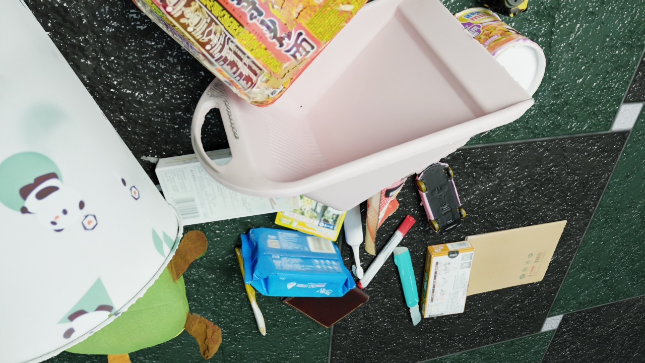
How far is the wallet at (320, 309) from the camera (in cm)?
74.6
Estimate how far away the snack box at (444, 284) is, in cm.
80.0
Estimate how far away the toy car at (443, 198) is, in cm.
69.0
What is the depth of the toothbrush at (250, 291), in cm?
69.5
